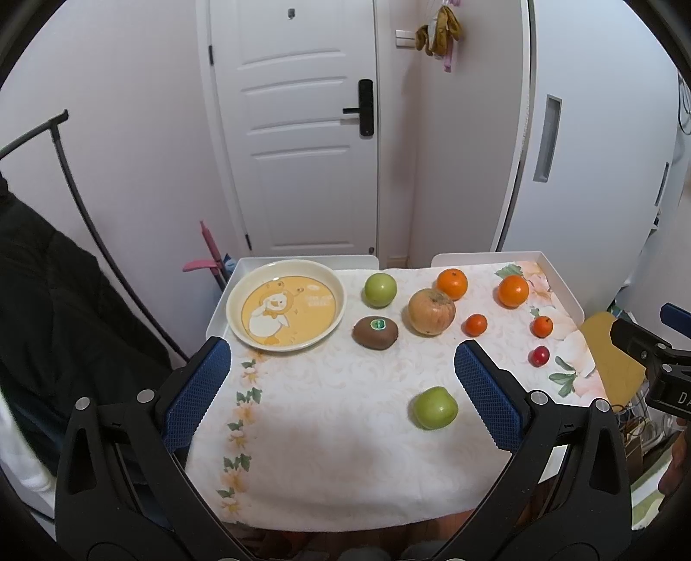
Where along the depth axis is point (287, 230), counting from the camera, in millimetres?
1462
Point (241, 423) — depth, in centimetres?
28.0
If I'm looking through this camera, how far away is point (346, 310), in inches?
17.1
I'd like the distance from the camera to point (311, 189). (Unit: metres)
1.304
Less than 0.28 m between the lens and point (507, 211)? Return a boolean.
False
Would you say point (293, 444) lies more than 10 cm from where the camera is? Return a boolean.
True
